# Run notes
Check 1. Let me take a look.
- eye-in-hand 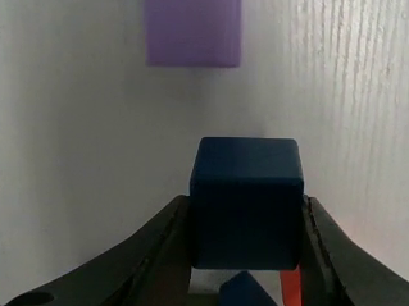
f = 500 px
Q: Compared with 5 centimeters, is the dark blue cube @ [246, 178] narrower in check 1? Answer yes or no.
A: Yes.
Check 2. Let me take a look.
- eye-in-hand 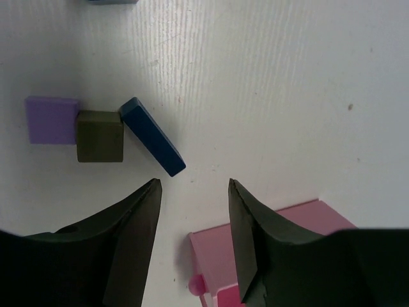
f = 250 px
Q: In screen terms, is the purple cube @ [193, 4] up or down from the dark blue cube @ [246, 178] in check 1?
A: Up.
